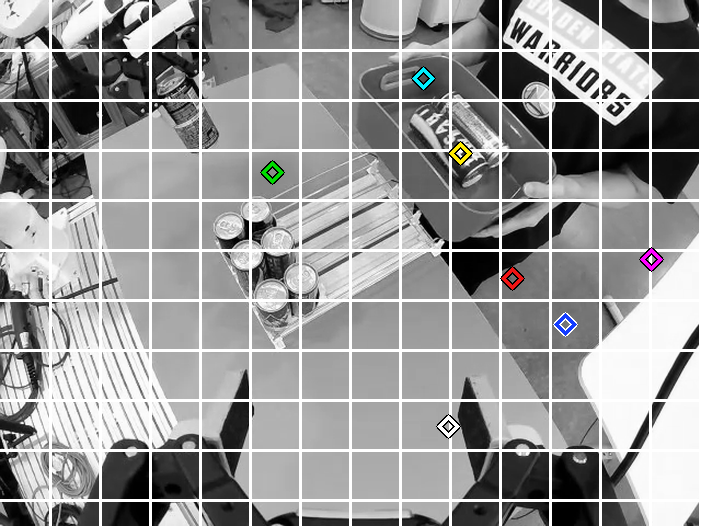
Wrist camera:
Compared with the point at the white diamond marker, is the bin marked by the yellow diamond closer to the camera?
Yes
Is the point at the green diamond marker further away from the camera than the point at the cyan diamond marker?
Yes
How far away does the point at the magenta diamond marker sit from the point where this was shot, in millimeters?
1951
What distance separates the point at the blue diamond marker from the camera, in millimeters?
1760
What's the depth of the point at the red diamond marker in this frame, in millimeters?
1819
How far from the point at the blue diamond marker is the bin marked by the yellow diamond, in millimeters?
1590
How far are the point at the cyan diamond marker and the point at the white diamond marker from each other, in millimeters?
604
